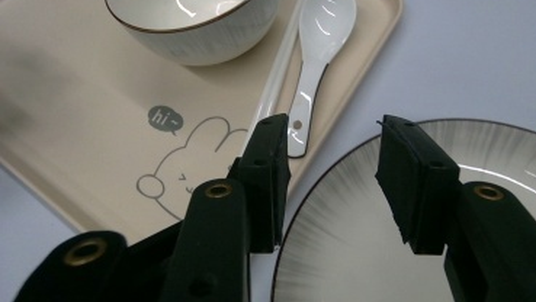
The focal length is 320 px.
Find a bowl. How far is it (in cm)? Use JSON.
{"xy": [193, 2], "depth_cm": 25.9}
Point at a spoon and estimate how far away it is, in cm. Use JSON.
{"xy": [327, 16], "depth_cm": 23.6}
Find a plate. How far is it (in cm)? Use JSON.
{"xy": [347, 263], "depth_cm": 17.2}
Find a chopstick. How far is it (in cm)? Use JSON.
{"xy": [270, 95], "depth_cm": 22.7}
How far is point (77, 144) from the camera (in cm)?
22.9
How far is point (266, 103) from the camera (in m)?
0.22
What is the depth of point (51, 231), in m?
0.20
